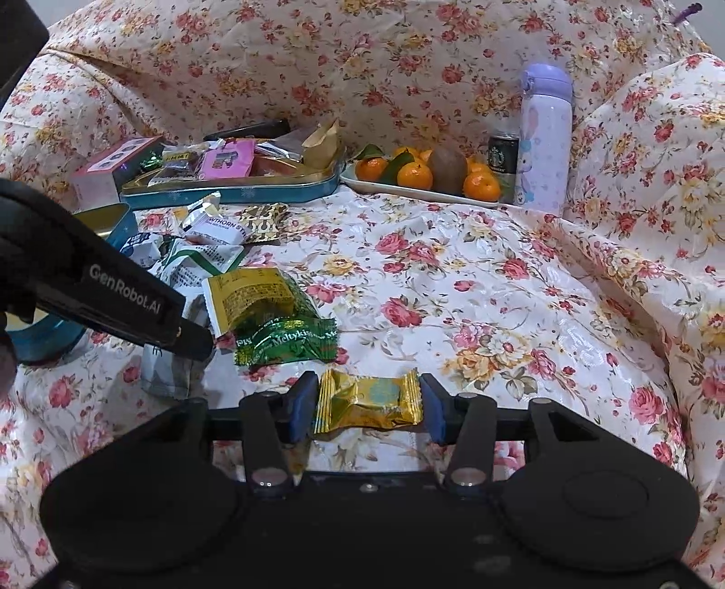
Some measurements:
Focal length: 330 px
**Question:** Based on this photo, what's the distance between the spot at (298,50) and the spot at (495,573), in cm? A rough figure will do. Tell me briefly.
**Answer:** 52 centimetres

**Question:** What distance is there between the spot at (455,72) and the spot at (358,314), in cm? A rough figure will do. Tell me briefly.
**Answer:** approx 36 centimetres

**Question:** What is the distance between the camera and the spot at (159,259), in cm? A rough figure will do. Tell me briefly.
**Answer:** Maybe 24 centimetres.

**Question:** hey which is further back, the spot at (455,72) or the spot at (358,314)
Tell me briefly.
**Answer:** The farther one is the spot at (455,72).

